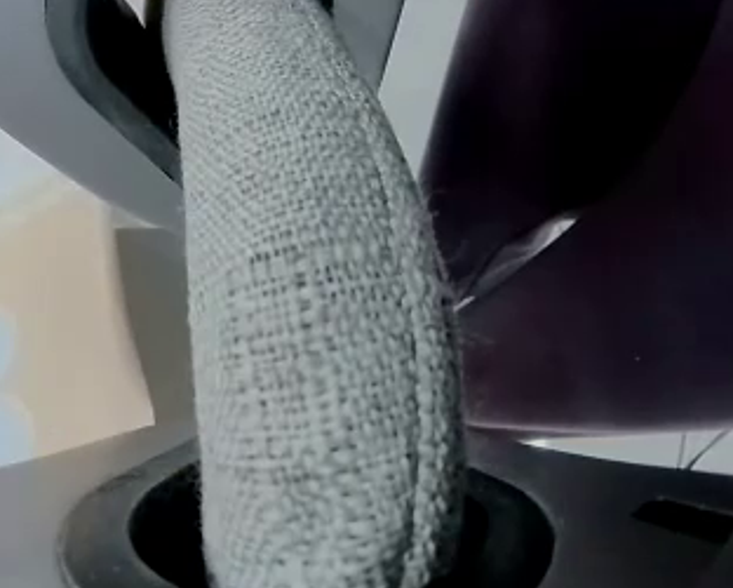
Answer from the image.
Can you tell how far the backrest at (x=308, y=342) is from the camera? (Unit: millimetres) 37 mm.
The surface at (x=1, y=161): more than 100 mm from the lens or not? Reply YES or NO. YES
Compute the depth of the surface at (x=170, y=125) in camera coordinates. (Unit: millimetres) The camera is 62 mm from the surface at (x=170, y=125).
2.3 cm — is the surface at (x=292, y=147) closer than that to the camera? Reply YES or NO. NO
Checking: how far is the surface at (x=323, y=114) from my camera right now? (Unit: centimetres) 4.8 cm.
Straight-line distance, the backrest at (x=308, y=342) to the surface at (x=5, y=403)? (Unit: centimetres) I get 32.2 cm.
